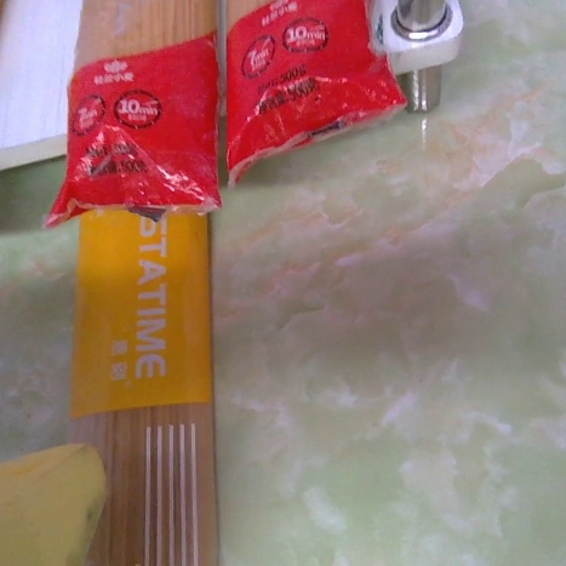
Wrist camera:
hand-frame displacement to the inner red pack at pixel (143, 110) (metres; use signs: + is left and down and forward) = (+0.09, -0.05, +0.16)
